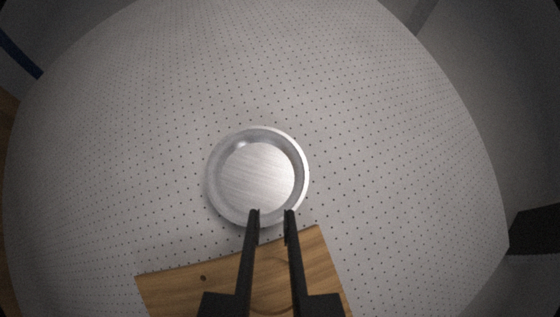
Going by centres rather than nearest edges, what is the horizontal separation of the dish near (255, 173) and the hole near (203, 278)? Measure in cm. 10 cm
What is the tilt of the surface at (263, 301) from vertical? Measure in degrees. 90°
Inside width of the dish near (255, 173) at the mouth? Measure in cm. 8 cm
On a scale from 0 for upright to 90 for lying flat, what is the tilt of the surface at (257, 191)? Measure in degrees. 90°
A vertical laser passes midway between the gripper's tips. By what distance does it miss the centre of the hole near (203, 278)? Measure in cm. 8 cm
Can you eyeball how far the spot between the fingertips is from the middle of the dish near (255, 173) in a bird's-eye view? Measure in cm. 4 cm
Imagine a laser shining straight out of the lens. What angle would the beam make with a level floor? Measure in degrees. 73°
